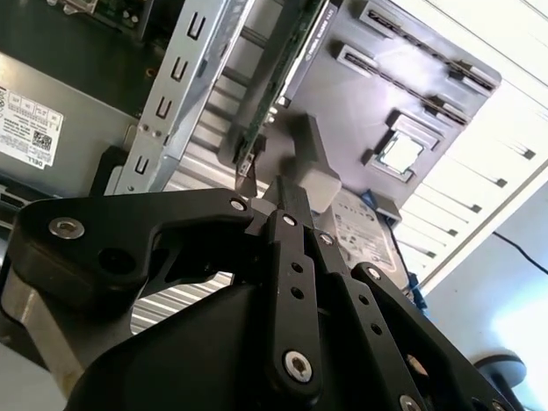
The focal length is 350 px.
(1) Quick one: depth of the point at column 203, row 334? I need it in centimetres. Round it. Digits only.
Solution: 7
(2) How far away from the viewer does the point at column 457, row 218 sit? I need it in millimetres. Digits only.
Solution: 420
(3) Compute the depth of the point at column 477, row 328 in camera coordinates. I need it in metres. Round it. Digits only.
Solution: 1.69
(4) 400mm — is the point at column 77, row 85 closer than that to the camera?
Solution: Yes
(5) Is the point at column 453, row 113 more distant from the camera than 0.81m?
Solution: No
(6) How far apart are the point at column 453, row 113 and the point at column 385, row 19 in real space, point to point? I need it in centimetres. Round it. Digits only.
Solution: 11
